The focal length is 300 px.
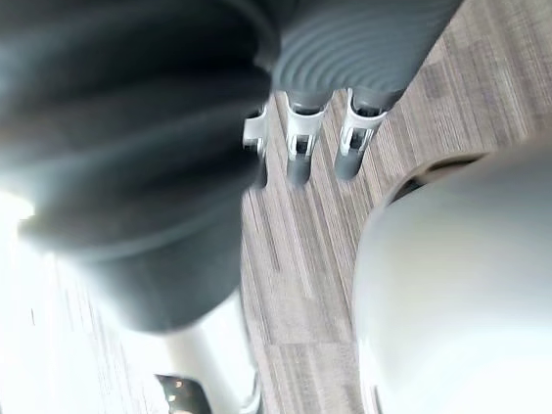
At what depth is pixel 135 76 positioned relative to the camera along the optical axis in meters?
0.045

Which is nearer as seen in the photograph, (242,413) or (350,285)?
(242,413)

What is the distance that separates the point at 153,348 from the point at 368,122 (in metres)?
0.131

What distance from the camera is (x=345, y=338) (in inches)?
23.46

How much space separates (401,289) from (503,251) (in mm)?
52

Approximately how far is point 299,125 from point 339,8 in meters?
0.085

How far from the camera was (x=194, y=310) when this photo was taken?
0.064 m

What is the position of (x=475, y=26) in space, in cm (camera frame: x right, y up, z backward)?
(30.7, 27.7, -46.4)

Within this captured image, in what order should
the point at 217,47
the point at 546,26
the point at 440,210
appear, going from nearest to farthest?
the point at 217,47
the point at 440,210
the point at 546,26

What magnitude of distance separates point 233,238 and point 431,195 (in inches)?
4.99

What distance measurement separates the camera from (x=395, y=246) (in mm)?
152

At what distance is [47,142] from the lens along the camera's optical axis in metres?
0.044

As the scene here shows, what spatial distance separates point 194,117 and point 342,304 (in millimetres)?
606

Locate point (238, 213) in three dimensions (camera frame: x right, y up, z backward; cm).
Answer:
(-0.9, -0.2, -6.8)

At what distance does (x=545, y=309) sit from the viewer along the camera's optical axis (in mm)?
114

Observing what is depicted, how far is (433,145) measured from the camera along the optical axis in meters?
0.498

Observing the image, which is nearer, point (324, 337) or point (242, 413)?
point (242, 413)

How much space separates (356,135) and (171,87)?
0.129 m

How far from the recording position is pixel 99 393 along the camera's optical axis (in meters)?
1.137

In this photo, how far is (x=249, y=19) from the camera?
0.153ft

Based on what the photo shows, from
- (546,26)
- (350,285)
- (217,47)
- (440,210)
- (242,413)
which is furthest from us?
(350,285)

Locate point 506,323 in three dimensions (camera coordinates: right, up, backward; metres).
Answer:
(0.099, -0.050, -0.124)

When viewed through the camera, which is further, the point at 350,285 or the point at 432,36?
the point at 350,285
